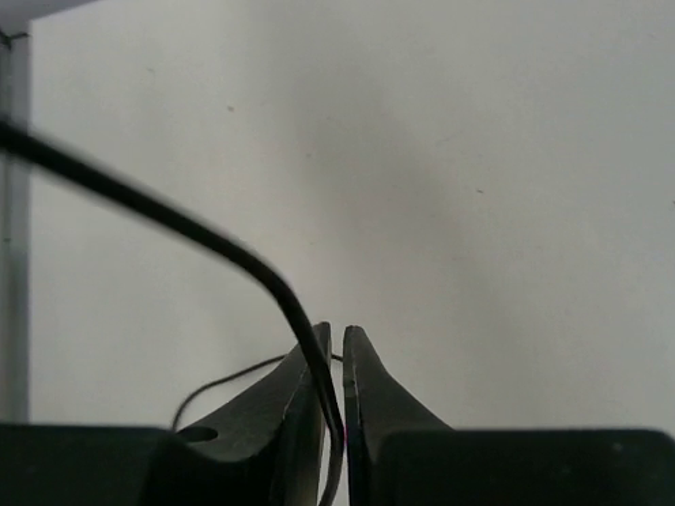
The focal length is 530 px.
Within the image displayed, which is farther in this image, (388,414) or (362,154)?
(362,154)

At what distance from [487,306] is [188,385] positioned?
0.762 feet

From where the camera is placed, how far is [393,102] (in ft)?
1.681

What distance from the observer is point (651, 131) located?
0.451 metres

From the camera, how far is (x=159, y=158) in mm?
522

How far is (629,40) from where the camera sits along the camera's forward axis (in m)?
0.508

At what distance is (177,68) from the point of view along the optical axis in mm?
585

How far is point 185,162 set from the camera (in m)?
0.514

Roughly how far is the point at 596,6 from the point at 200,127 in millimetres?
417

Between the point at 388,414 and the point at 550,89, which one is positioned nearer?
the point at 388,414

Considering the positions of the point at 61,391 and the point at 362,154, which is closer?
the point at 61,391

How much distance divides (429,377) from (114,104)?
0.432 meters

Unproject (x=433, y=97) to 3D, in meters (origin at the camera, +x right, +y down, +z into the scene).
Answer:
(0.091, -0.147, 0.509)

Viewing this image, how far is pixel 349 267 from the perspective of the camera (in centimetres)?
43.0

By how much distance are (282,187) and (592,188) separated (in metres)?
0.264

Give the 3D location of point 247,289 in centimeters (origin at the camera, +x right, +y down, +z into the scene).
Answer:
(-7.3, 2.9, 43.4)

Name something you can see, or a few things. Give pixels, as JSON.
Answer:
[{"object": "thin black cable", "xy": [198, 225]}]

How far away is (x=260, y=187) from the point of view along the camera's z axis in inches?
19.12
